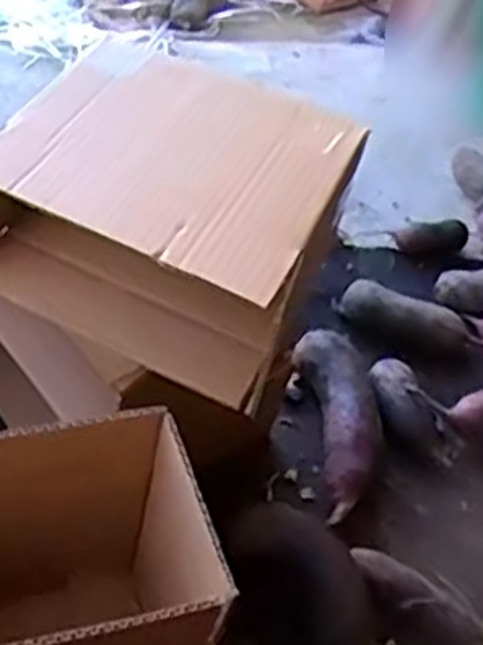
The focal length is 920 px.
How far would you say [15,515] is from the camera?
65.0cm

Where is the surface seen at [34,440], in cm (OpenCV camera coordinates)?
(-13.1, 7.4, 58.4)

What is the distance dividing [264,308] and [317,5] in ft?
4.142

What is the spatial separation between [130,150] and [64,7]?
1.013m

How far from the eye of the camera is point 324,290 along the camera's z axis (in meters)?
1.222

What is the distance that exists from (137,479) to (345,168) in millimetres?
291

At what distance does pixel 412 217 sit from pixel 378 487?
0.441 meters

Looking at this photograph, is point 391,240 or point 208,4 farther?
point 208,4

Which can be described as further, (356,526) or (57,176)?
(356,526)

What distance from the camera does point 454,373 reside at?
112.0 centimetres

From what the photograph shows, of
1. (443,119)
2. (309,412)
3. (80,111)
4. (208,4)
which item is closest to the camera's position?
(80,111)

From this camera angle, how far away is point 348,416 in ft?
3.274

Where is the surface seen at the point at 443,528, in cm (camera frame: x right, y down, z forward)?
(20.1, 20.4, 98.0)

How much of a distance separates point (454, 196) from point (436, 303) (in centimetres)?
23.6

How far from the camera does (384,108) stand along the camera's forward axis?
151.1cm

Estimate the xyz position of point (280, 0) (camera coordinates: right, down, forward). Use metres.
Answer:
(0.077, -0.617, 1.716)

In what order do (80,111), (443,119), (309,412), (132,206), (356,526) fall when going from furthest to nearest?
(443,119), (309,412), (356,526), (80,111), (132,206)

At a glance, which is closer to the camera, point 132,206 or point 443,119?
point 132,206

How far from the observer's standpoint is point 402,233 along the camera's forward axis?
4.117 feet

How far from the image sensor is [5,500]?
628 mm

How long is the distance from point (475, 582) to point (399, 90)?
84.5 cm

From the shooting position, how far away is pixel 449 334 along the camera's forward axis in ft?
3.681

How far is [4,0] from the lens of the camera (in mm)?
1700
